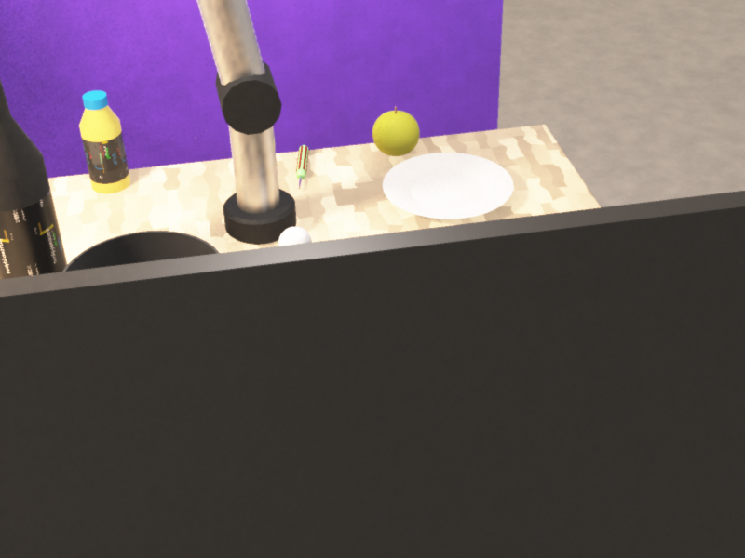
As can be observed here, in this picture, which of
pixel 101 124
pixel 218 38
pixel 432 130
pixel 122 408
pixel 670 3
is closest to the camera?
pixel 122 408

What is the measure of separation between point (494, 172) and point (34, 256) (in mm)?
602

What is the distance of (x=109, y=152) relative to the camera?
1.422 metres

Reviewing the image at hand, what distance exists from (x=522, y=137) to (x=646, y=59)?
7.414ft

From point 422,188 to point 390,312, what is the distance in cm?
69.9

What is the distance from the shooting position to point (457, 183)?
1.445 meters

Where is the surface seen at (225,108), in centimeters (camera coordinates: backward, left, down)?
(-123.8, 16.5, -19.3)

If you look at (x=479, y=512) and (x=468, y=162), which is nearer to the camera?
(x=479, y=512)

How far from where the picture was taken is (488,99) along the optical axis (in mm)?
1857

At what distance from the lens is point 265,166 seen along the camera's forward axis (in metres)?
1.305

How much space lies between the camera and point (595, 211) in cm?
75.7

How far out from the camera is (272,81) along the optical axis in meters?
1.258

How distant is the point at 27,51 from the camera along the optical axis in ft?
5.475

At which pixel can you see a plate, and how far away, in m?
[448,185], 1.442 m

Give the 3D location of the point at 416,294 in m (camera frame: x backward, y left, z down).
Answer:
(-0.750, -0.030, 0.010)

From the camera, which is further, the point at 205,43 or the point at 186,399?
the point at 205,43

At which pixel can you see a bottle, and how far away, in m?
(103, 145), 1.414 m

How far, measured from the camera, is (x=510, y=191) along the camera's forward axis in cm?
140.5

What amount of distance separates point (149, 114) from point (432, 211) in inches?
23.90
